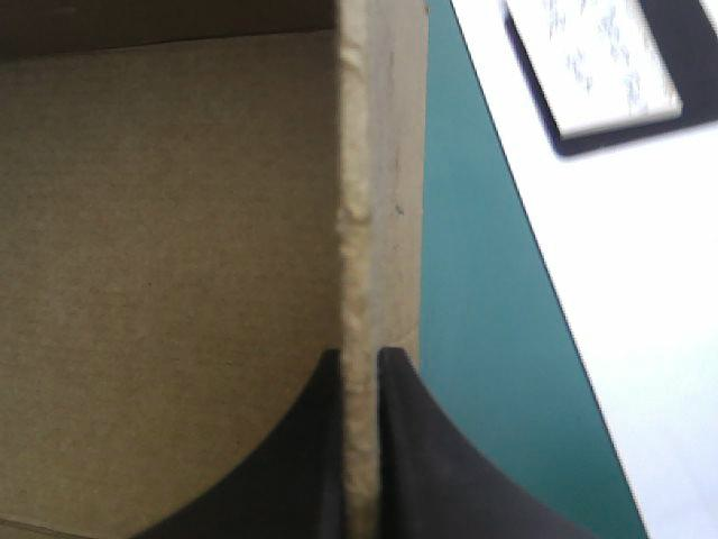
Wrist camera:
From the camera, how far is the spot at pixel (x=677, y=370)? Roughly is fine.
Along the camera's viewing axis, the spot at pixel (x=677, y=370) is 370 mm out.
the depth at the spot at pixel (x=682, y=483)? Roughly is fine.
In this image, the depth of the spot at pixel (x=682, y=483) is roughly 352 mm.
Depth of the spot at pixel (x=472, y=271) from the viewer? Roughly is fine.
The spot at pixel (x=472, y=271) lies at roughly 377 mm from the camera.
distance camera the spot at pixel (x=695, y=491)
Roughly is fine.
The spot at pixel (x=695, y=491) is at a depth of 352 mm.
